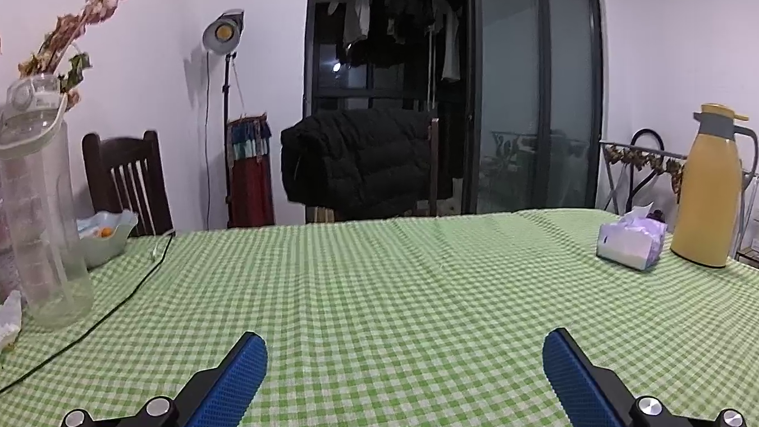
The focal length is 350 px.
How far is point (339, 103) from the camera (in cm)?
332.5
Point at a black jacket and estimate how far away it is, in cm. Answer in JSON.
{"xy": [361, 165], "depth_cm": 105.2}
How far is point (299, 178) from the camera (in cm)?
110.9
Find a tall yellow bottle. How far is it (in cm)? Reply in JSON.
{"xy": [695, 228], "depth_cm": 47.8}
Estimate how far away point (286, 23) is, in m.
1.52
